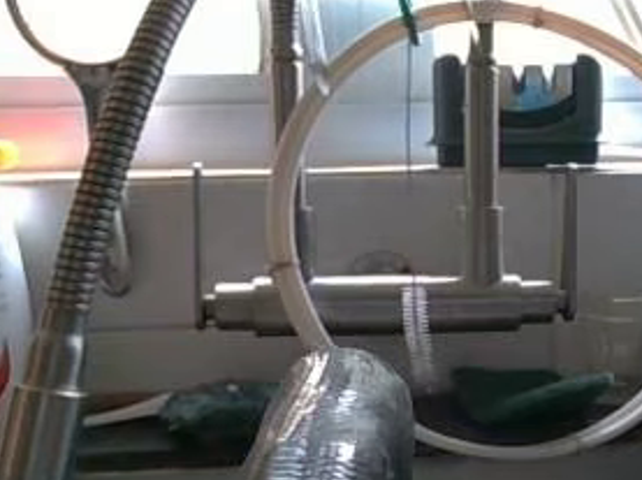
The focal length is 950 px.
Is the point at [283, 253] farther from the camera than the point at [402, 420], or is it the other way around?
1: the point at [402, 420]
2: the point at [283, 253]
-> 2
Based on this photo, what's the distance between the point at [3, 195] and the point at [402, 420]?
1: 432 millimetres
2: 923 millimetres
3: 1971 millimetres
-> 1
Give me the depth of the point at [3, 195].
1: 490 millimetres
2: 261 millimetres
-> 1
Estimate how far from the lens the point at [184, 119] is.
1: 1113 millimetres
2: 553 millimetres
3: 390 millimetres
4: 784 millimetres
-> 2
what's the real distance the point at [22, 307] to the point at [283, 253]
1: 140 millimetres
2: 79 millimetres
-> 1
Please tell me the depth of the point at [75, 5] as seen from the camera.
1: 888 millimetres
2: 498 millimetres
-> 2
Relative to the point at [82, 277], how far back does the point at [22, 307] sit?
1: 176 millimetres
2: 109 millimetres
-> 1
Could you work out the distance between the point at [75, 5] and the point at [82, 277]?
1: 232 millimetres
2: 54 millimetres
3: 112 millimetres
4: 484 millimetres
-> 1
